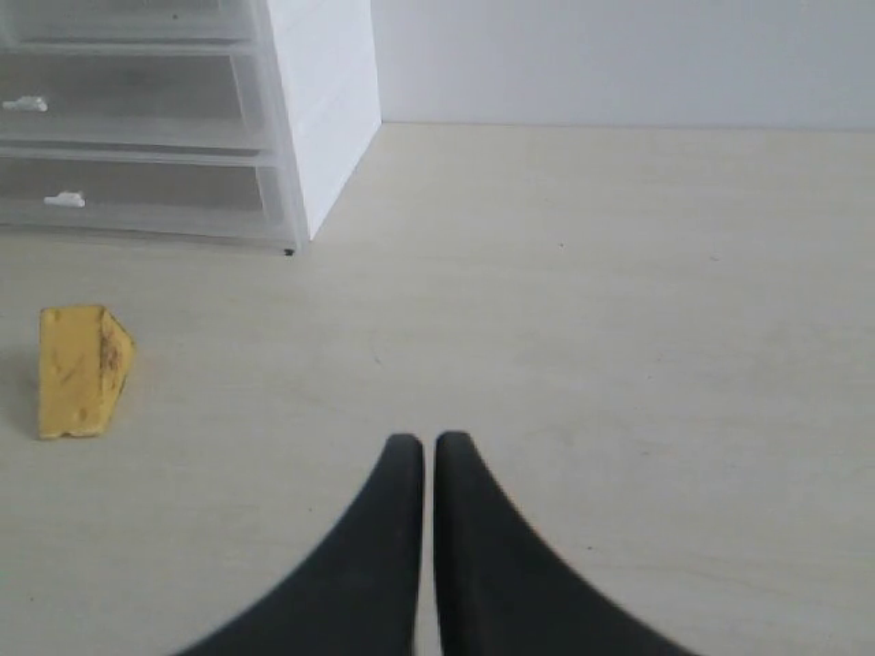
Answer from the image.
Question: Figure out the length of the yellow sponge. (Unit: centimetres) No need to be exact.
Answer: That's around 7 centimeters.

